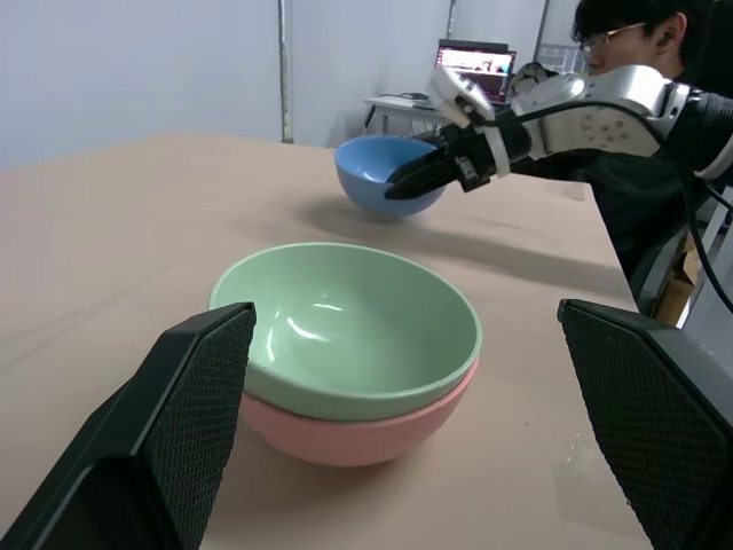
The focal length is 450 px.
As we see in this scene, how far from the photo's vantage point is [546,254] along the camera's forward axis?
473 millimetres

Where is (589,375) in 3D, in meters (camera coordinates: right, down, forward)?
(0.045, 0.020, 0.090)

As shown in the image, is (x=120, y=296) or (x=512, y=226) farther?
(x=512, y=226)

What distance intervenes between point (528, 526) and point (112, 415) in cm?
20.5

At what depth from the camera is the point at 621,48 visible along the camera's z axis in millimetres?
798

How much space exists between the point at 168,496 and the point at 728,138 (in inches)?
17.77

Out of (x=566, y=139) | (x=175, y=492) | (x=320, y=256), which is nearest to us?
(x=175, y=492)

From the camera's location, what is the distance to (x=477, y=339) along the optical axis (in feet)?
0.724

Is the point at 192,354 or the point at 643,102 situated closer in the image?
the point at 192,354

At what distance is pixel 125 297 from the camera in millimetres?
359

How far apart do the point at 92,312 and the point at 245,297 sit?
6.42 inches

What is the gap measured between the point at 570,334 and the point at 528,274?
35.2cm

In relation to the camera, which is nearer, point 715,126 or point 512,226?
point 715,126

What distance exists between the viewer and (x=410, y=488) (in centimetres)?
21.8

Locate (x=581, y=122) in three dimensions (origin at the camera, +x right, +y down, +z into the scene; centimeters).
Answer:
(18.3, -13.3, 38.2)

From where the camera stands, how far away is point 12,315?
1.090 feet

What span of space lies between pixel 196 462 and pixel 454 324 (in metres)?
0.201

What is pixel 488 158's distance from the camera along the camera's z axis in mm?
414

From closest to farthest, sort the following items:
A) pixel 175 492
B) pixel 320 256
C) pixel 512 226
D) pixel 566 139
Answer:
pixel 175 492, pixel 320 256, pixel 566 139, pixel 512 226

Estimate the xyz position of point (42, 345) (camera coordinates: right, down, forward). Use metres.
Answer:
(-0.220, 0.047, 0.303)

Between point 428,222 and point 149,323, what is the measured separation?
323mm

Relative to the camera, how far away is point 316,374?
26.5 centimetres

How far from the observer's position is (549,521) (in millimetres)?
207
